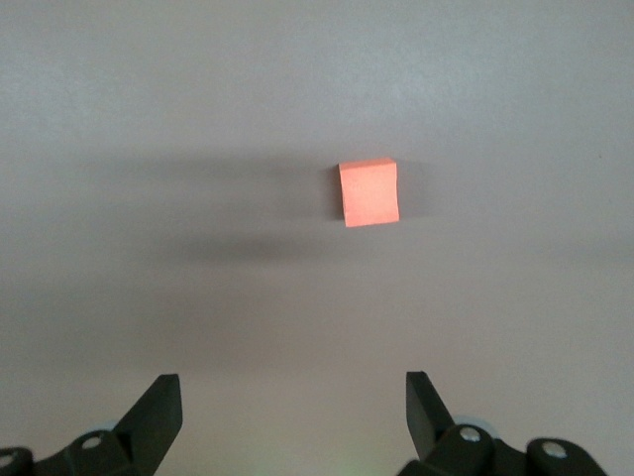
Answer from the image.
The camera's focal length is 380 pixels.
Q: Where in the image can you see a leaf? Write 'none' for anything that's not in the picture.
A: none
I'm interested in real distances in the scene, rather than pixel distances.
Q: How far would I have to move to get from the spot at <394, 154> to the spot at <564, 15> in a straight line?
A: 22.0 cm
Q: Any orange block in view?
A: Yes
